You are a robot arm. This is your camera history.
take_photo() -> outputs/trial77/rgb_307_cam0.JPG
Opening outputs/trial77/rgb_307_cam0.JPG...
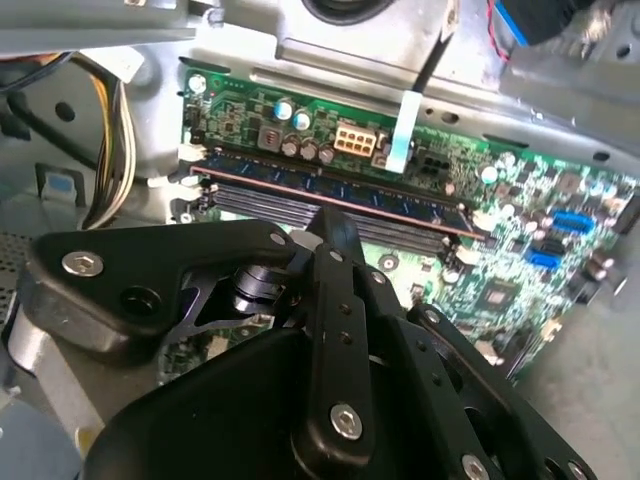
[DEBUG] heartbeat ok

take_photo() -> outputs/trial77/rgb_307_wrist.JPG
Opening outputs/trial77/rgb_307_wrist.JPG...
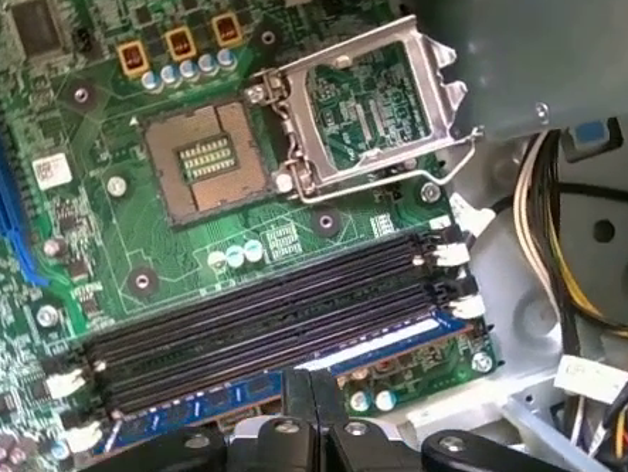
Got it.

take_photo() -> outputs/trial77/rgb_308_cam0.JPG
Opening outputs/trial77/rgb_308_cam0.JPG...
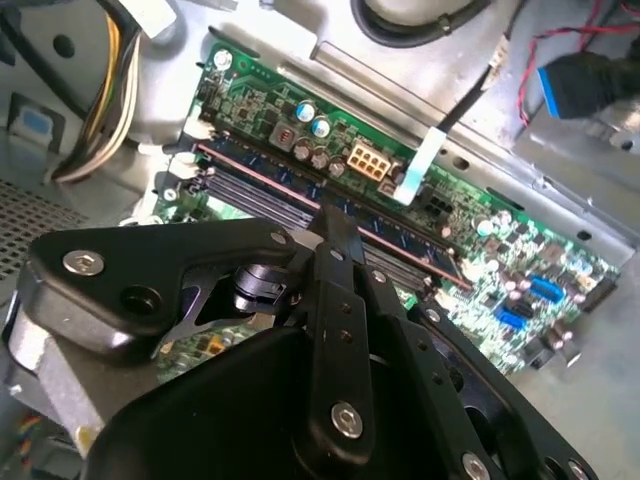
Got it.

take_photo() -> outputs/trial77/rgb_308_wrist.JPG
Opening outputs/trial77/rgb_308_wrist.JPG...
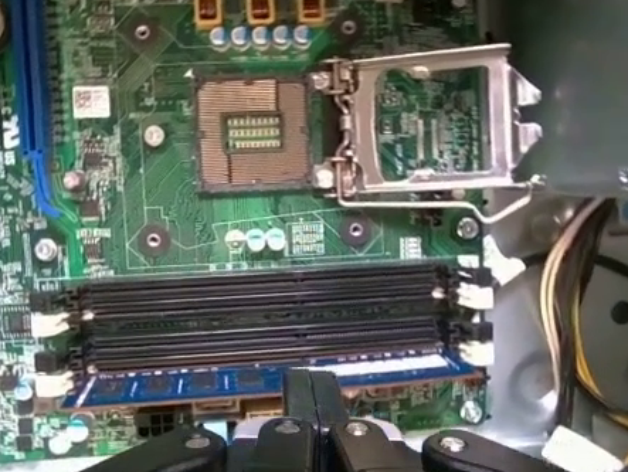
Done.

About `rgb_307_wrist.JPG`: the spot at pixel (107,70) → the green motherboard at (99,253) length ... 0.070 meters.
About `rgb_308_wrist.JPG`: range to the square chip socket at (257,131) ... 0.202 meters.
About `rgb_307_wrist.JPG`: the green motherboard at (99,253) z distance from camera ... 0.210 meters.
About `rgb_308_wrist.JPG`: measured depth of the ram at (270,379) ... 0.196 meters.
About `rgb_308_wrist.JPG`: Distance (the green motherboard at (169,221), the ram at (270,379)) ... 0.067 meters.
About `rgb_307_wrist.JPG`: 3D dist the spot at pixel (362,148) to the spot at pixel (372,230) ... 0.033 meters.
